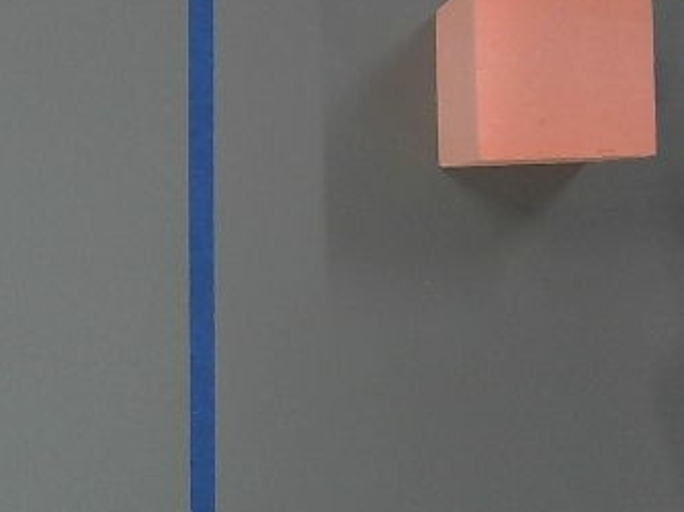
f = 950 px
[request] How far away does point column 662, row 265 sit from the point where this was shot? (Unit: centimetres) Answer in a sentence.
[reply] The picture puts point column 662, row 265 at a depth of 39.8 centimetres.
[request] If you stretched a string from point column 111, row 494 straight to point column 613, row 263, how long would it be? (Unit: centimetres) Reply in plain English.
[reply] Straight-line distance, point column 111, row 494 to point column 613, row 263: 21.9 centimetres.
[request] Work out how far point column 392, row 422 is from the camera's viewpoint. (Unit: centimetres) Answer in a sentence.
[reply] The distance from the camera to point column 392, row 422 is 39.0 centimetres.
[request] Estimate the distance between the camera and point column 304, row 363. (Unit: centimetres) Answer in a sentence.
[reply] Point column 304, row 363 appears at a camera distance of 38.4 centimetres.
[request] how far away is point column 613, row 263 from the camera in this shot
(Unit: centimetres) Answer in a sentence.
[reply] Point column 613, row 263 sits 39.5 centimetres from the camera.
[request] Let me know the depth of point column 111, row 494. (Unit: centimetres) Answer in a sentence.
[reply] From where the picture was taken, point column 111, row 494 is about 37.9 centimetres away.
[request] How far into the scene is point column 627, row 248, counting from the camera? (Unit: centimetres) Answer in a sentence.
[reply] Seen from the camera, point column 627, row 248 lies at a depth of 39.6 centimetres.
